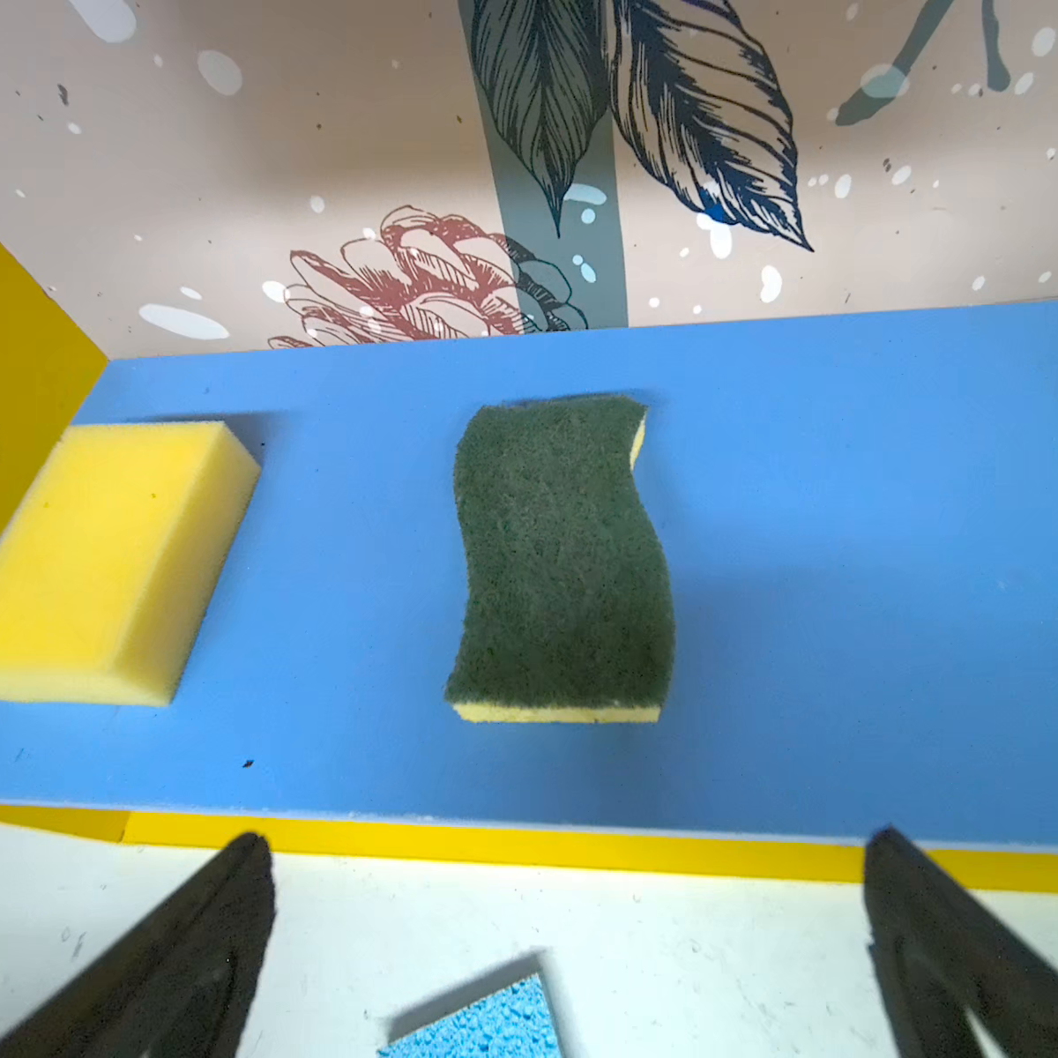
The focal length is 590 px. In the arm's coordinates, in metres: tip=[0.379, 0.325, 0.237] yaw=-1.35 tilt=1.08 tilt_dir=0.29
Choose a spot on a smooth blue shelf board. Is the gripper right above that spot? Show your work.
Smooth blue shelf board: at (1016, 629)
Where the gripper would land: (627, 933)
Error right in the image ≈ 0.132 m
Error up in the image ≈ 0.071 m
Image right, in the arm's axes = (cos(yaw), sin(yaw)) = (cos(-1.35), sin(-1.35)) = (0.219, -0.976)
Image up, in the arm's axes = (-sin(yaw), cos(yaw)) = (0.976, 0.219)
Move = error right × image right + error up × image up = 0.132 × (0.219, -0.976) + 0.071 × (0.976, 0.219) = (0.098, -0.113) m
Goal = tip + move = (0.379, 0.325) + (0.098, -0.113) = (0.477, 0.212) m
Length of the move = √(0.098² + (-0.113)²) = 0.150 m
Lined up (within 0.02 m)? 0.150 ≥ 0.02, so no
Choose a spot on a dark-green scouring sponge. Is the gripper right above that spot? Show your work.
Dark-green scouring sponge: at (563, 655)
Where the gripper would land: (627, 933)
Error right in the image ≈ -0.010 m
Error up in the image ≈ 0.061 m
Image right, in the arm's axes = (cos(yaw), sin(yaw)) = (cos(-1.35), sin(-1.35)) = (0.219, -0.976)
Image up, in the arm's axes = (-sin(yaw), cos(yaw)) = (0.976, 0.219)
Move = error right × image right + error up × image up = -0.010 × (0.219, -0.976) + 0.061 × (0.976, 0.219) = (0.057, 0.023) m
Goal = tip + move = (0.379, 0.325) + (0.057, 0.023) = (0.436, 0.348) m
Length of the move = √(0.057² + 0.023²) = 0.061 m
Lined up (within 0.02 m)? 0.061 ≥ 0.02, so no
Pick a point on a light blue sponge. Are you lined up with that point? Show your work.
Light blue sponge: at (498, 1019)
Where the gripper would land: (627, 933)
Error right in the image ≈ -0.056 m
Error up in the image ≈ -0.029 m
Image right, in the arm's axes = (cos(yaw), sin(yaw)) = (cos(-1.35), sin(-1.35)) = (0.219, -0.976)
Image up, in the arm's axes = (-sin(yaw), cos(yaw)) = (0.976, 0.219)
Move = error right × image right + error up × image up = -0.056 × (0.219, -0.976) + (-0.029) × (0.976, 0.219) = (-0.041, 0.048) m
Goal = tip + move = (0.379, 0.325) + (-0.041, 0.048) = (0.338, 0.373) m
Length of the move = √((-0.041)² + 0.048²) = 0.063 m
Lined up (within 0.02 m)? 0.063 ≥ 0.02, so no
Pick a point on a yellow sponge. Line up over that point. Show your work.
Yellow sponge: at (75, 622)
Where the gripper would land: (627, 933)
Error right in the image ≈ -0.173 m
Error up in the image ≈ 0.074 m
Image right, in the arm's axes = (cos(yaw), sin(yaw)) = (cos(-1.35), sin(-1.35)) = (0.219, -0.976)
Image up, in the arm's axes = (-sin(yaw), cos(yaw)) = (0.976, 0.219)
Move = error right × image right + error up × image up = -0.173 × (0.219, -0.976) + 0.074 × (0.976, 0.219) = (0.034, 0.185) m
Goal = tip + move = (0.379, 0.325) + (0.034, 0.185) = (0.413, 0.510) m
Length of the move = √(0.034² + 0.185²) = 0.188 m
Already lined up (within 0.02 m)? 0.188 ≥ 0.02, so no
